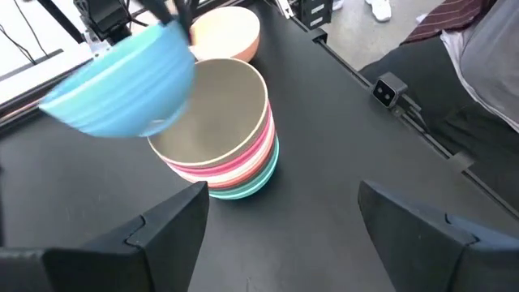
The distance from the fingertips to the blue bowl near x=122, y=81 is 0.16 meters.
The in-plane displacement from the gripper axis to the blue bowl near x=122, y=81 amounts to 0.12 meters left and 0.04 meters up.
